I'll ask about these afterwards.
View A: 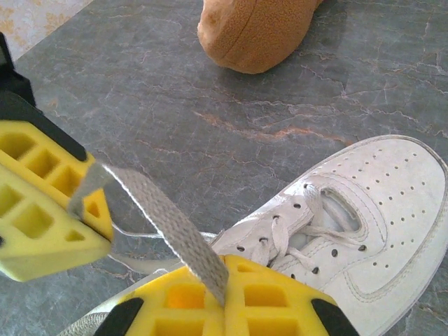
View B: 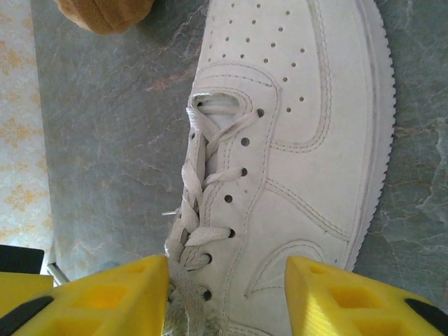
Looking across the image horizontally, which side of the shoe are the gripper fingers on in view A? left
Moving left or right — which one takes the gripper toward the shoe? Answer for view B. right
